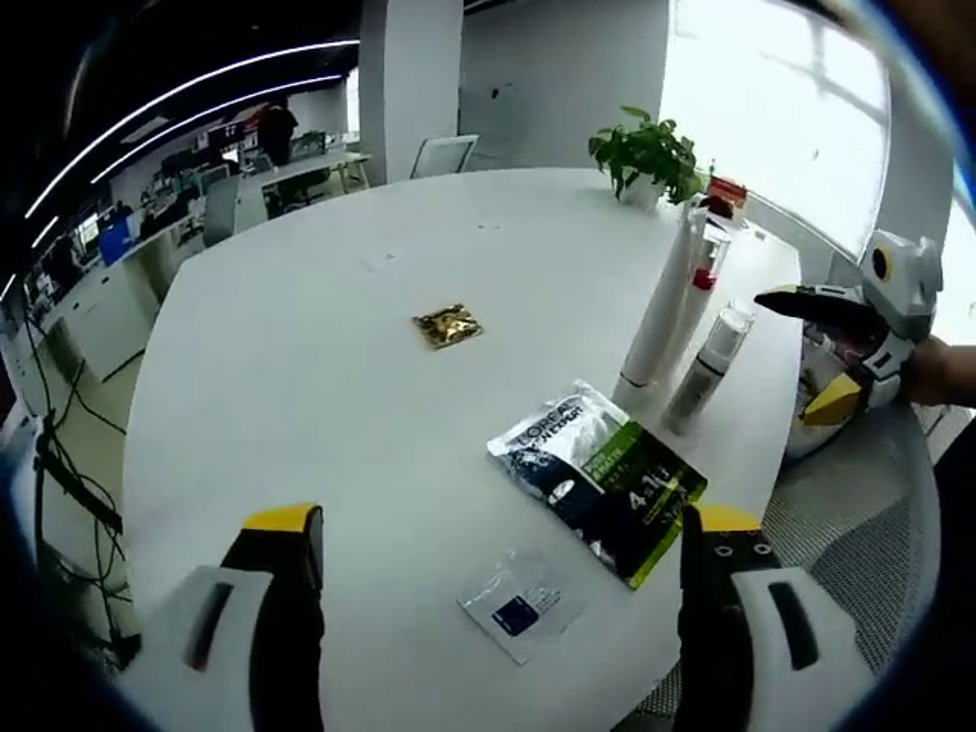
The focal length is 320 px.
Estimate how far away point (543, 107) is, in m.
2.25
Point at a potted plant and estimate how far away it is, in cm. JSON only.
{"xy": [648, 153], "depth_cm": 71.7}
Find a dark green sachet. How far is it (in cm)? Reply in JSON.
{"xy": [601, 476], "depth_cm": 23.0}
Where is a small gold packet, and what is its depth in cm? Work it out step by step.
Position in the image: (447, 325)
Opposite edges: (423, 334), (473, 317)
Size in pixels = sqrt((473 - 423)^2 + (334 - 317)^2) = 53 px
Physical size ≈ 6.1 cm
Distance from the camera = focal length * physical size / size in pixels = 320 * 6.1 / 53 = 36.8 cm
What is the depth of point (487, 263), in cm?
48.2
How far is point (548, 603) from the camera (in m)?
0.16
